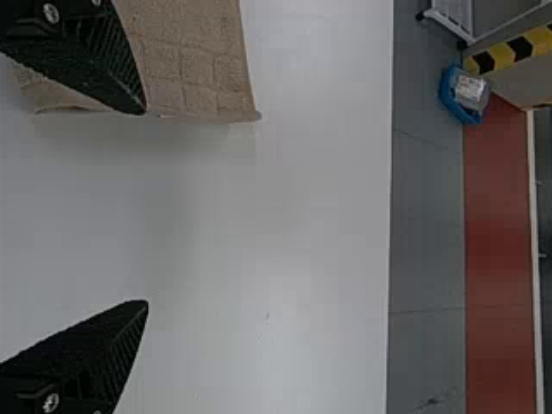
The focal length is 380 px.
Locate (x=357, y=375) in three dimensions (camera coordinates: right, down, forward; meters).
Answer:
(0.086, 0.176, 0.386)

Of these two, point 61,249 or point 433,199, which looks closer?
point 61,249

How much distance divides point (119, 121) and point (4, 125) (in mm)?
69

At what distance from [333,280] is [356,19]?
29.9 centimetres

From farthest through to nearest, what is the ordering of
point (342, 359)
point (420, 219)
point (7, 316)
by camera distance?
point (420, 219) → point (342, 359) → point (7, 316)

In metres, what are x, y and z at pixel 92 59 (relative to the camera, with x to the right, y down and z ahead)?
(-0.067, -0.054, 0.139)

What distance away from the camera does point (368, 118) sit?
0.427 metres

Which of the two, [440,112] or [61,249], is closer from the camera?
[61,249]

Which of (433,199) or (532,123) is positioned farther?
(532,123)

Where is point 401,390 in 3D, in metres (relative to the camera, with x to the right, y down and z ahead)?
(0.555, 0.815, 1.628)

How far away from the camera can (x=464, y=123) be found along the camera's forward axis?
6.879 feet

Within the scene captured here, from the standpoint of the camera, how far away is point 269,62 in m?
0.358

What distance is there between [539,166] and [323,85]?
2.950 meters

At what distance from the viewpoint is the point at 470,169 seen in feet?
6.847

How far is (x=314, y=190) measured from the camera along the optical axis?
37.5 centimetres

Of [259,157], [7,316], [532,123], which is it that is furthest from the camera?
[532,123]

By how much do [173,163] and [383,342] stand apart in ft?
0.966

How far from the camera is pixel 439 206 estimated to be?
74.47 inches

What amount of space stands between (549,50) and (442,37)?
535 millimetres

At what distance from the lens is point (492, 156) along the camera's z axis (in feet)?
7.385

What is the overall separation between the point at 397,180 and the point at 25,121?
164.6 cm

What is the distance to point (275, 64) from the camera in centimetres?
36.1

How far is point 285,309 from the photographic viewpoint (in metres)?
0.344
